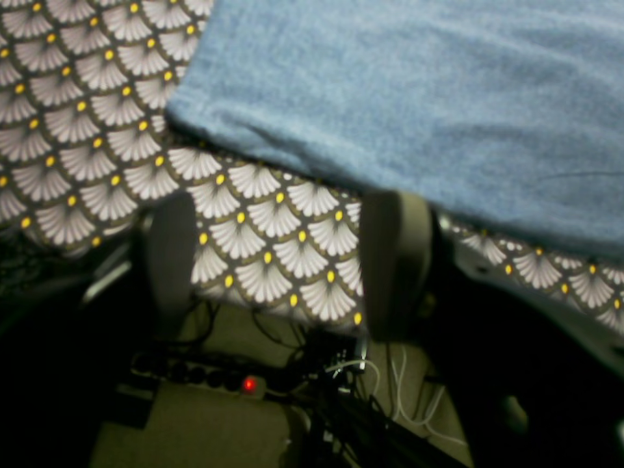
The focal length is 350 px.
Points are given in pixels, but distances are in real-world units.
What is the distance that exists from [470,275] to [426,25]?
26.3cm

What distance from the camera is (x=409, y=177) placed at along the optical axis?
23.7 cm

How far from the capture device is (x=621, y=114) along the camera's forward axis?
28.3 cm

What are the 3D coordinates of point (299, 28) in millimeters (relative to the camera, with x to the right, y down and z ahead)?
(-10, -147, 253)

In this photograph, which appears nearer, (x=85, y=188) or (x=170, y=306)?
(x=170, y=306)

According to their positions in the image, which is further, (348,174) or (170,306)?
(348,174)

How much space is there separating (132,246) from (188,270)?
0.026 m

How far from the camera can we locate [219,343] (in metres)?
0.879

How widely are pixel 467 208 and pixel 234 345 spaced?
774 millimetres

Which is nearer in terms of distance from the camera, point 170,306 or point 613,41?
point 170,306

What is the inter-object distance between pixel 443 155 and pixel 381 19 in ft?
0.377

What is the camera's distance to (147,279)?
80 millimetres

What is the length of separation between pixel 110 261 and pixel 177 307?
0.086 ft

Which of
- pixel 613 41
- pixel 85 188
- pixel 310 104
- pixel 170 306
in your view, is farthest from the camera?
pixel 613 41

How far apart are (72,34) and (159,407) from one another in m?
0.848

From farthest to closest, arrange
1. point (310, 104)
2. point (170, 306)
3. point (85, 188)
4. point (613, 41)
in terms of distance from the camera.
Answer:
point (613, 41)
point (310, 104)
point (85, 188)
point (170, 306)

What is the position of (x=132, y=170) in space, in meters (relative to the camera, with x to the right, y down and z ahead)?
(-0.108, -0.038, 0.205)

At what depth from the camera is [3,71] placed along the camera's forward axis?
7.93 inches

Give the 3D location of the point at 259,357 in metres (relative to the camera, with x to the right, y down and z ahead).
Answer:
(-0.135, 0.315, 0.890)

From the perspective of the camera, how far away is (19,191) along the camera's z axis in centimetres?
18.6

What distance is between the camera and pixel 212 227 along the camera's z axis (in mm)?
205

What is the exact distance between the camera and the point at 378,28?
0.265 meters

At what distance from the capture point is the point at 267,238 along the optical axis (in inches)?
8.28
